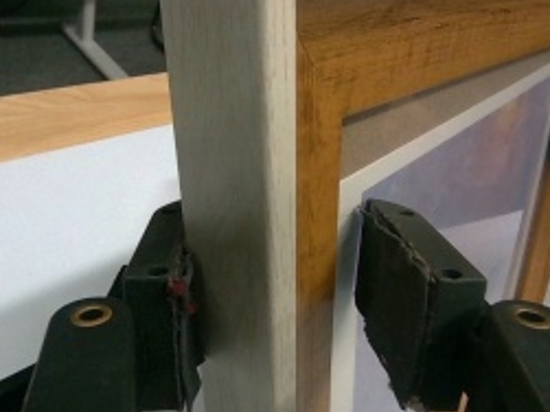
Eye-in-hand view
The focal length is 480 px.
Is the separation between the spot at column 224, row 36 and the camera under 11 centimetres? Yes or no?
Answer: yes
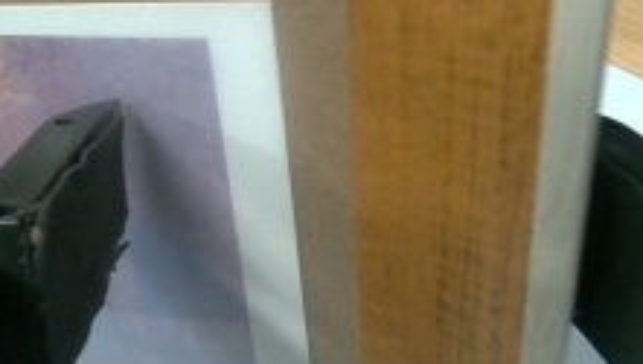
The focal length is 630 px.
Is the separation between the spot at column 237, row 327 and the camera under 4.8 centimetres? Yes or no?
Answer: no
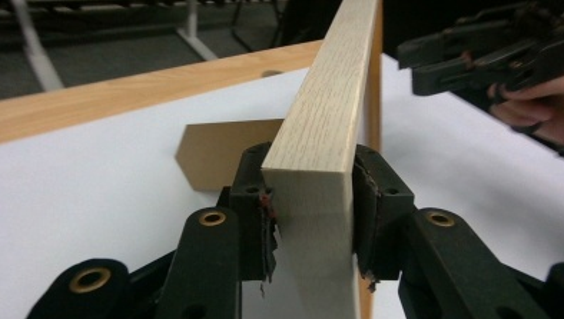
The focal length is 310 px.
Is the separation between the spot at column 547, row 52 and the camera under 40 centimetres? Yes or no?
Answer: yes
